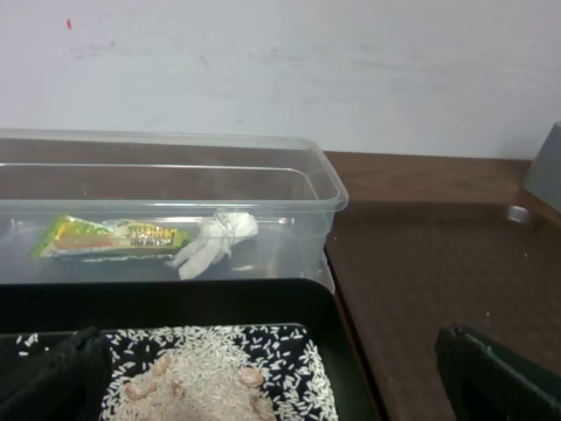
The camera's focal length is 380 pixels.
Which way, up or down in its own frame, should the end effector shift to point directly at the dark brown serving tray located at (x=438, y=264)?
down
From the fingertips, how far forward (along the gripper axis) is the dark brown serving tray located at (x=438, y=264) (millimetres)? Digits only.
252
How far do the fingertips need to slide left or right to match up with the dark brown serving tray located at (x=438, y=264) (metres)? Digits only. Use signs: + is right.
0.170
